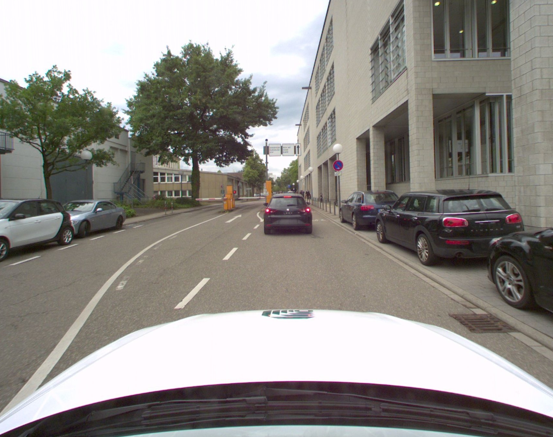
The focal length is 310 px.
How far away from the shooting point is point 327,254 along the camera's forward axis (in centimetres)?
766

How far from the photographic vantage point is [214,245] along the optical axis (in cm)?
914

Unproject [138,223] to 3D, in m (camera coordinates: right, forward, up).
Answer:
(-7.80, 18.11, -0.23)

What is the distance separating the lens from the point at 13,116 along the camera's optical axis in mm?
14189

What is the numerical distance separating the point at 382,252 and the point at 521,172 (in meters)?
3.33

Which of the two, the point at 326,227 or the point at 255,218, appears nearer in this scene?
the point at 326,227

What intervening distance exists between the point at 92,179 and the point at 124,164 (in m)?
6.22

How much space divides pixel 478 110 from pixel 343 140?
11.1 m

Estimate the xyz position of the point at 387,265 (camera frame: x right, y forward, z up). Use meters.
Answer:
(2.29, 6.48, -0.93)

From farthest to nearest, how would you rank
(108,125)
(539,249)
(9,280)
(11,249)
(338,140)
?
1. (338,140)
2. (108,125)
3. (11,249)
4. (9,280)
5. (539,249)

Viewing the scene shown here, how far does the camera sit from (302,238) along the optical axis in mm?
10271

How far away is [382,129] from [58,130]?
16.2 metres

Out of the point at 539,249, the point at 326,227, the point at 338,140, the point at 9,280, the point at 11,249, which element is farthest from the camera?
the point at 338,140

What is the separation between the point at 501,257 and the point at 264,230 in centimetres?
906

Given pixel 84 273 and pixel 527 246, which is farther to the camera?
pixel 84 273

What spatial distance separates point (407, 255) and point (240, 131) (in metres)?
30.9

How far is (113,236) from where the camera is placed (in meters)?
12.5

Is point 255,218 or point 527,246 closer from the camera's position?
point 527,246

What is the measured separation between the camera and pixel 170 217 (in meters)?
22.6

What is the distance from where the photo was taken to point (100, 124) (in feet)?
56.8

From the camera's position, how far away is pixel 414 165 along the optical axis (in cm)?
1139

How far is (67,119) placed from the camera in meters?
15.3

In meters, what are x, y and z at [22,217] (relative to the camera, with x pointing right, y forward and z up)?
(-6.78, 8.57, 0.06)
